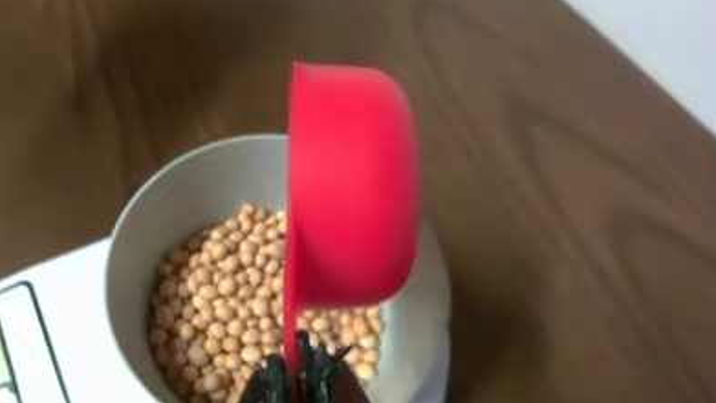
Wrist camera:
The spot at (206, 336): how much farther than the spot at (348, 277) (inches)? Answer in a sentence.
The range offset of the spot at (206, 336) beyond the spot at (348, 277) is 3.5 in.

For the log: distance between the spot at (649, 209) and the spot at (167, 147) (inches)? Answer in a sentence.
Between the spot at (649, 209) and the spot at (167, 147), the distance is 11.1 in.

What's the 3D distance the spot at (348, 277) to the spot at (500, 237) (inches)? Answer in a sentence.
From the spot at (348, 277) to the spot at (500, 237) it is 8.6 in.

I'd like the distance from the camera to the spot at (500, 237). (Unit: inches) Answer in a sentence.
The image puts the spot at (500, 237) at a depth of 13.2 in.

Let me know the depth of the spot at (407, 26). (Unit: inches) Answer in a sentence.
The range from the camera to the spot at (407, 26) is 16.6 in.

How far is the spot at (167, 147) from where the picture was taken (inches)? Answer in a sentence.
The range from the camera to the spot at (167, 147) is 13.0 in.

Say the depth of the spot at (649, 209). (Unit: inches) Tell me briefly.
The spot at (649, 209) sits 14.4 in from the camera.

